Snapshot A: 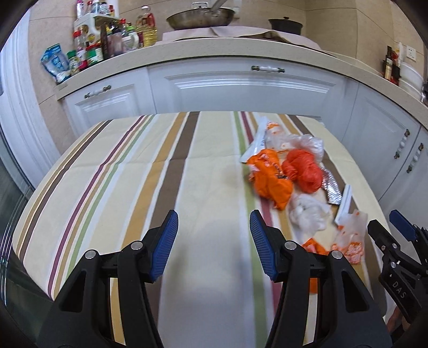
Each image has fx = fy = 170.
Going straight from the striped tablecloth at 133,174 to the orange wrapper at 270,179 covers 0.23 m.
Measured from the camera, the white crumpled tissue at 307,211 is 0.17 m away.
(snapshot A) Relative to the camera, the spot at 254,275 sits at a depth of 0.15 m.
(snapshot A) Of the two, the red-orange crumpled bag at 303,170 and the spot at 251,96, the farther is the spot at 251,96.
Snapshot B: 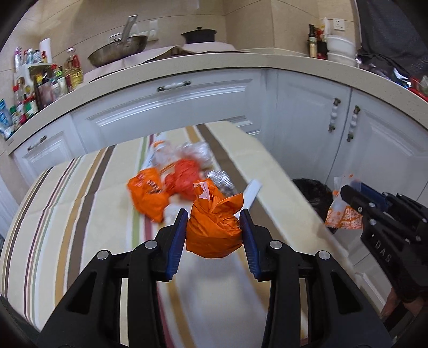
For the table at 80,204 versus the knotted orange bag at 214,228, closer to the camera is the knotted orange bag.
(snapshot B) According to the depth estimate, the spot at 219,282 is 0.15 m from the camera.
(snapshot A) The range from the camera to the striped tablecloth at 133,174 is 0.27 m.
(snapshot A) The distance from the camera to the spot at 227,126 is 0.38 m.
